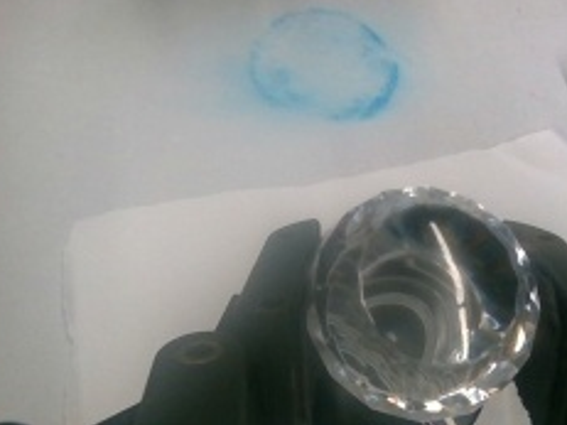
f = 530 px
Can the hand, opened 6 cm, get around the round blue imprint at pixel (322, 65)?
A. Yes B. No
A
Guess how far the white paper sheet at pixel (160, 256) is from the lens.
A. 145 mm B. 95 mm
A
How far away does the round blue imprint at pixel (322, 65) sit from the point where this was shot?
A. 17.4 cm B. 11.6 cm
A
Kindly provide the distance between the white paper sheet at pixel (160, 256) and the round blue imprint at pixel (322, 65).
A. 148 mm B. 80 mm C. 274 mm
B
